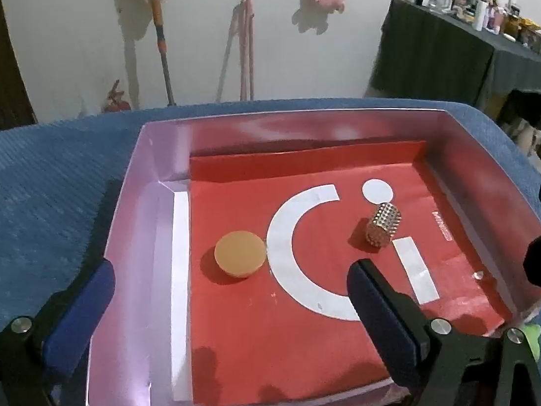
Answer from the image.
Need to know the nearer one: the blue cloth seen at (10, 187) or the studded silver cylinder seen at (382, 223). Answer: It looks like the studded silver cylinder is nearer.
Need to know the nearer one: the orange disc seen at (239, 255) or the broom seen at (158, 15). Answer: It looks like the orange disc is nearer.
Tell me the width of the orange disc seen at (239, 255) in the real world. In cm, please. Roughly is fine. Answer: That'd be about 4 cm.
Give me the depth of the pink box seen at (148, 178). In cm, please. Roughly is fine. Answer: The camera is 26 cm from the pink box seen at (148, 178).
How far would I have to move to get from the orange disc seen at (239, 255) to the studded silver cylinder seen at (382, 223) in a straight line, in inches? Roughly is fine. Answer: My estimate is 5 in.
